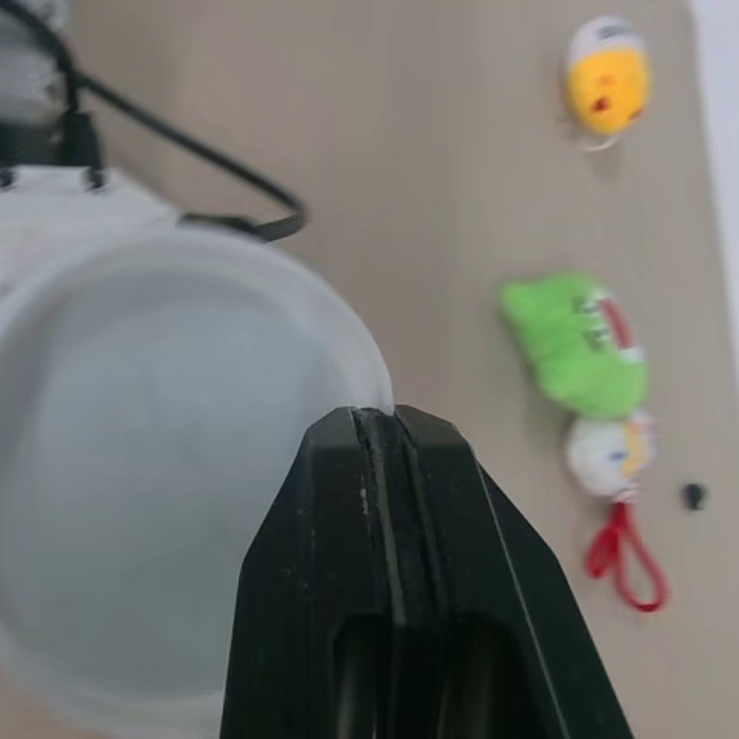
The estimated width of the green toy located at 579,347 is 0.06 metres.
From the viewpoint of this photo, the green toy located at 579,347 is 0.36 metres away.
The real-world length of the green toy located at 579,347 comes to approximately 0.10 metres.
